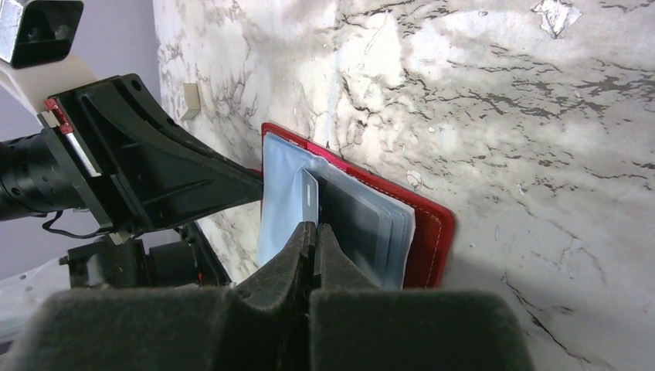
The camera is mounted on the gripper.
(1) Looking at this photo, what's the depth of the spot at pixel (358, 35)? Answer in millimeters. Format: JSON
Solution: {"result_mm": 150}
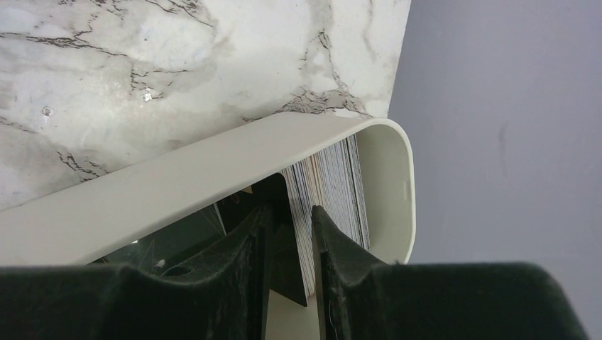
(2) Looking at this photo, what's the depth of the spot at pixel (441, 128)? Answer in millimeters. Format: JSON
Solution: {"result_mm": 269}
